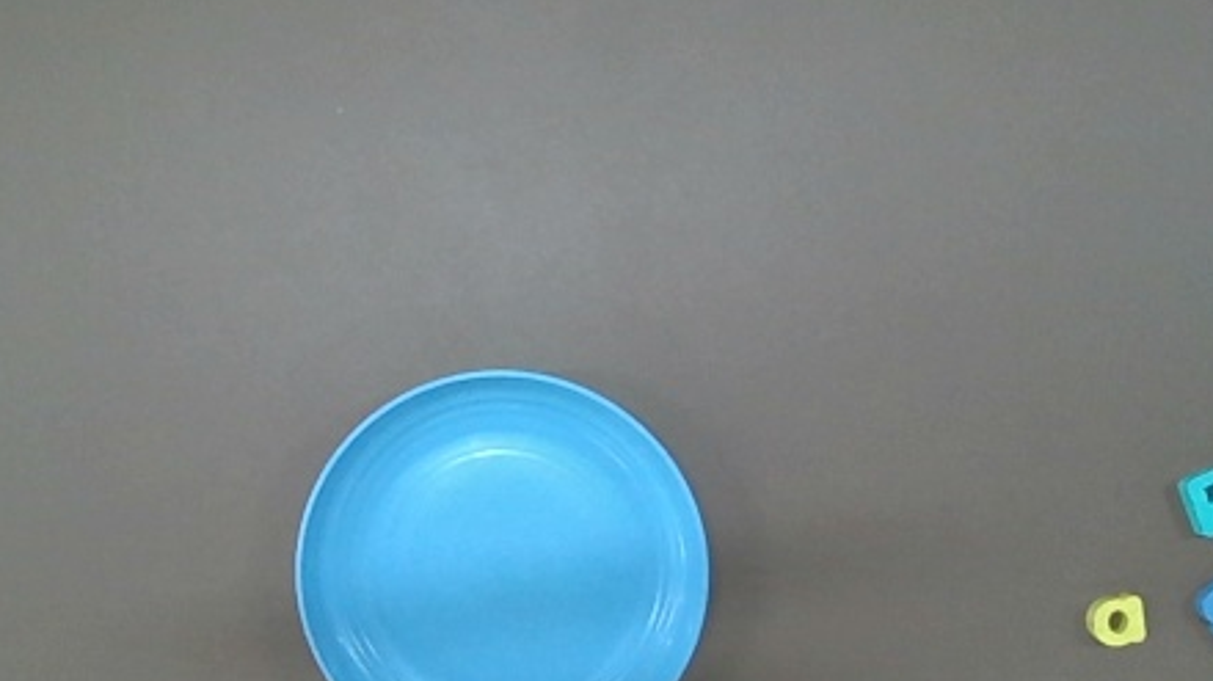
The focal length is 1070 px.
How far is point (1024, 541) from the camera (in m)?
0.528
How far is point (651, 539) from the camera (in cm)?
52.4
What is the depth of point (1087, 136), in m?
0.508
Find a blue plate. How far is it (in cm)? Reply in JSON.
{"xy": [505, 563], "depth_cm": 53.0}
